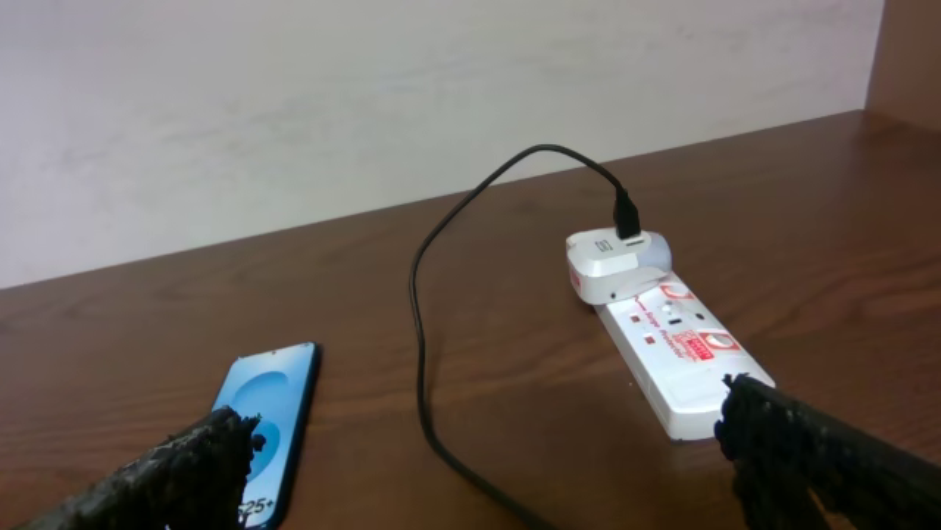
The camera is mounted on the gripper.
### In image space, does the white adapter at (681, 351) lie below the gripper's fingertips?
No.

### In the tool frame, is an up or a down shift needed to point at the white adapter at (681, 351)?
Move the gripper down.

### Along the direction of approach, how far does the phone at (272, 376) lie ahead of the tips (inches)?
Approximately 8.5 inches.

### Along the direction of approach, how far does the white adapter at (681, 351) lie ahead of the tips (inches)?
Approximately 6.6 inches.

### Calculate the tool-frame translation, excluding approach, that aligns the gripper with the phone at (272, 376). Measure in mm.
Move the gripper 146 millimeters left and 153 millimeters down.

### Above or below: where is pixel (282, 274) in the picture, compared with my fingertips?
In the picture, pixel (282, 274) is above the fingertips.

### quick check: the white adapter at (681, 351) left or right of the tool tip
Right, that's it.

